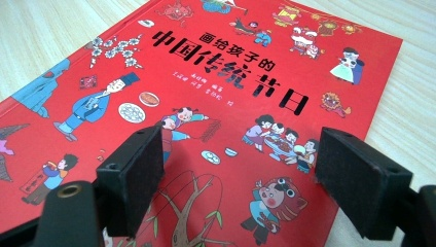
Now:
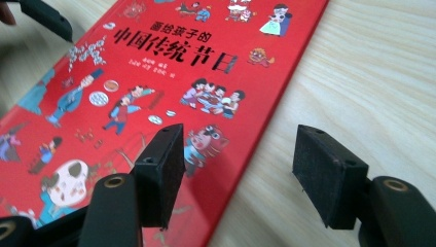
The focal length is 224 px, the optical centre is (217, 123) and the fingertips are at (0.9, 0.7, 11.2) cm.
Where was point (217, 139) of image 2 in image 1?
[292, 197]
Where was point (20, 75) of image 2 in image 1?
[13, 58]
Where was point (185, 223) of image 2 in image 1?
out of view
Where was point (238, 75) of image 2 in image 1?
[310, 120]
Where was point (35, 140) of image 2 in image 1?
[36, 153]
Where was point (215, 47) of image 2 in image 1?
[281, 80]
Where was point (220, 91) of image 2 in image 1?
[291, 135]
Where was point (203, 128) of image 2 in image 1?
[273, 179]
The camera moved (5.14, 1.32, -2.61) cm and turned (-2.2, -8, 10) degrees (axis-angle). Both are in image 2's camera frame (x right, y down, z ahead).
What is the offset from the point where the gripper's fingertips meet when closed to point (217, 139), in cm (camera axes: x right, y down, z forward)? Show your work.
Match in image 1: (292, 197)
Lens distortion: small
Corrected for the turn = (292, 197) rotated by (2.2, 8, -10) degrees = (339, 174)
Disparity in x = 339 - 217 = 122 px
Pixels from centre = 339 - 217 = 122 px
Depth = (focal length * move right - pixels from centre * move ahead) / disparity = (224 * 5.14 - 122 * (-2.61)) / 122 = (1151.36 - (-318.42)) / 122 = 1469.78 / 122 = 12.0 cm
Right of the camera = (x - centre x) * depth / focal length = (217 - 217) * 12.0 / 224 = 0.0 cm
Down from the camera = (y - centre y) * depth / focal length = (139 - 123) * 12.0 / 224 = 0.9 cm
From the fingertips = (right, down, depth) - fingertips = (0.0, 0.9, 12.0) - (0.9, 0.7, 11.2) = (-0.9, 0.2, 0.8) cm
Between the fingers? maybe
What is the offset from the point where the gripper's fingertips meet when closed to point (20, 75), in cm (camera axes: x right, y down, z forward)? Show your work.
Match in image 1: (13, 58)
Lens distortion: small
Corrected for the turn = (13, 58) rotated by (2.2, 8, -10) degrees = (55, 87)
Disparity in x = 55 - 20 = 35 px
Pixels from centre = 55 - 217 = -162 px
Depth = (focal length * move right - pixels from centre * move ahead) / disparity = (224 * 5.14 - (-162) * (-2.61)) / 35 = (1151.36 - 422.82) / 35 = 728.54 / 35 = 20.8 cm
Right of the camera ≈ -18.5 cm
Down from the camera ≈ -4.5 cm
From the fingertips = (right, down, depth) - fingertips = (-18.5, -4.5, 20.8) - (0.9, 0.7, 11.2) = (-19.4, -5.2, 9.6) cm
Between the fingers? no
